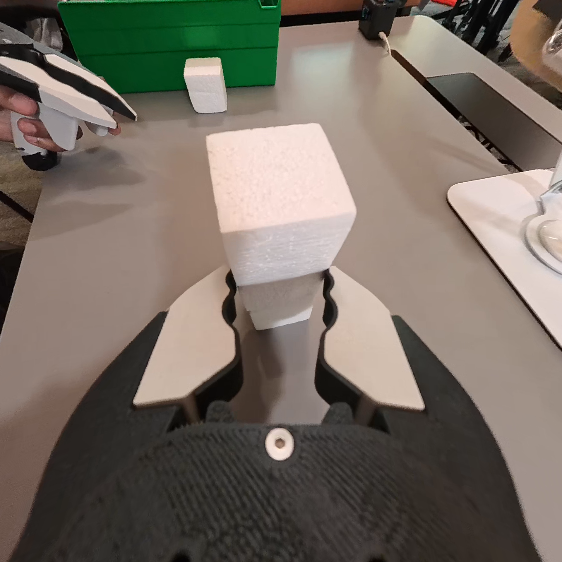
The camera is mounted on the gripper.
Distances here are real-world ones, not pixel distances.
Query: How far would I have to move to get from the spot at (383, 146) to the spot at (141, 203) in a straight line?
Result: 0.328 m.
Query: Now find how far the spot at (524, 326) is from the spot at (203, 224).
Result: 0.328 m.
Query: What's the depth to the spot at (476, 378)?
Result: 0.193 m.
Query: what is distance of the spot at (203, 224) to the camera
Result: 0.264 m.
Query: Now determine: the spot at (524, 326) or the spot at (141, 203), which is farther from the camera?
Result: The spot at (141, 203).
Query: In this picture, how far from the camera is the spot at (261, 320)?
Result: 0.178 m.
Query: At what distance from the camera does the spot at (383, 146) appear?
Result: 0.332 m.
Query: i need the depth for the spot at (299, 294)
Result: 0.145 m.
